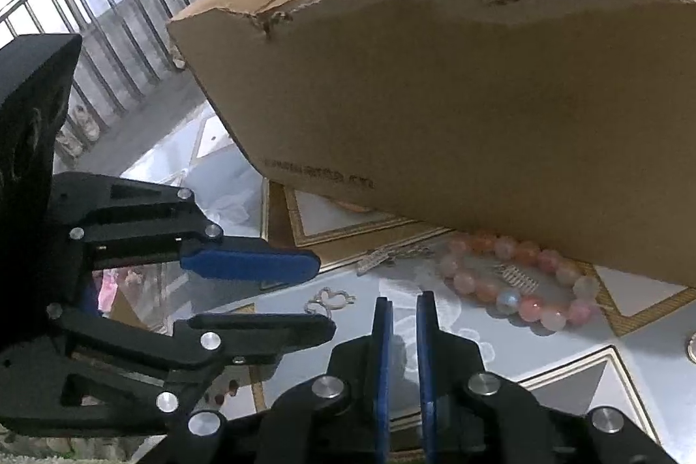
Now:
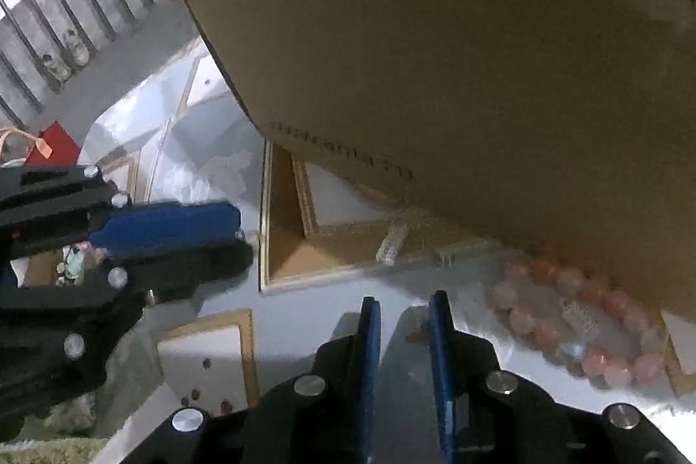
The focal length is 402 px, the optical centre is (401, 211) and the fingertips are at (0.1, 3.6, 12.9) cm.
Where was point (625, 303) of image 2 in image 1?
[555, 260]
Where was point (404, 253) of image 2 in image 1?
[372, 249]
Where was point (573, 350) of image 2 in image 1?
[508, 300]
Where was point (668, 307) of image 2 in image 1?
[599, 261]
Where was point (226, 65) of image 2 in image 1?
[228, 120]
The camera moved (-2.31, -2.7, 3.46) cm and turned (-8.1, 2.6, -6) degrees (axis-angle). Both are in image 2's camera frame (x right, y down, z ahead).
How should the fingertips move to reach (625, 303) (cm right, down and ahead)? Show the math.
Same point in image 1: (555, 260)
Lens distortion: too large to triangulate
Estimated depth ≈ 11.7 cm
Right of the camera ≈ 7.5 cm
Down from the camera ≈ 3.1 cm
From the fingertips = (right, down, depth) − fingertips = (7.5, 3.1, 11.7) − (0.1, 3.6, 12.9) = (7.4, -0.5, -1.2) cm
Between the fingers? no
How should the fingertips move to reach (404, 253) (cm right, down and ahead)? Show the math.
Same point in image 1: (372, 249)
Lens distortion: small
Without the rotation = (372, 249) rotated by (8.1, -2.6, 6) degrees = (353, 188)
Parallax in y = 188 − 253 = -65 px
Pixels from centre = 188 − 211 = -23 px
Depth = (focal length × move down − pixels from centre × move ahead) ÷ parallax = (402 × (-2.7) − (-23) × 3.46) ÷ (-65) = (-1085.4 − (-79.58)) ÷ (-65) = -1005.82 ÷ (-65) = 15.5 cm
Right of the camera = (x − centre x) × depth ÷ focal length = (404 − 401) × 15.5 ÷ 402 = 0.1 cm
Down from the camera = (y − centre y) × depth ÷ focal length = (253 − 211) × 15.5 ÷ 402 = 1.6 cm
From the fingertips = (right, down, depth) − fingertips = (0.1, 1.6, 15.5) − (0.1, 3.6, 12.9) = (0.0, -2.0, 2.6) cm
Between the fingers? no
